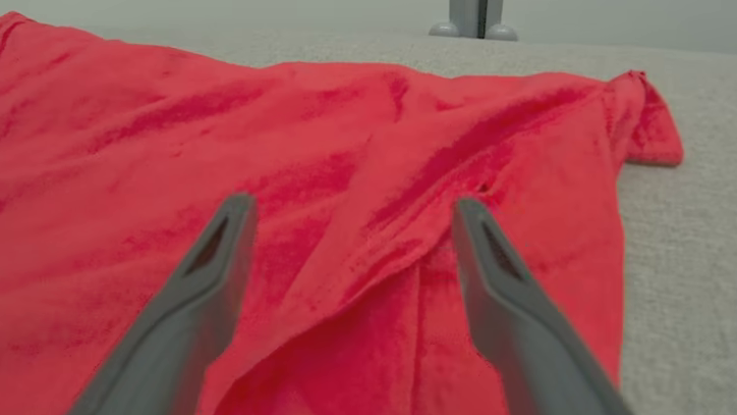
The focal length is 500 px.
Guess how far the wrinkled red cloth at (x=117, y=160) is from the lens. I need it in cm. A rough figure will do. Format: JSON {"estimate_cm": 22}
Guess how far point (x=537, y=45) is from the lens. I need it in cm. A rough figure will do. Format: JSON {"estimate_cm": 33}
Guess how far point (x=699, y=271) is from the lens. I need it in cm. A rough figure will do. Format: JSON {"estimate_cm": 18}
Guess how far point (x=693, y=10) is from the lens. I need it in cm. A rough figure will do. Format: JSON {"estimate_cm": 52}
